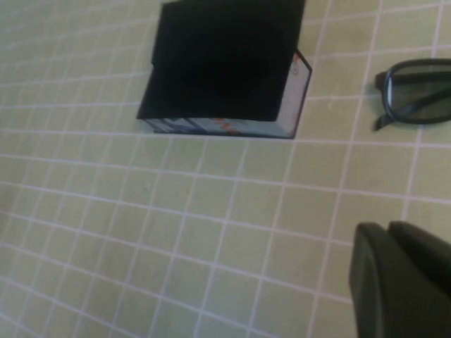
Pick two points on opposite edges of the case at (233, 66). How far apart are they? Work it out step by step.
True span ≈ 16.4 cm
Edges: (152, 63), (311, 70)
Span in the image = √((311 - 152)² + (70 - 63)²) = 159 px
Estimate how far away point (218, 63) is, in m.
0.40
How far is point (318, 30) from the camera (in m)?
0.41
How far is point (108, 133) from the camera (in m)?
0.52
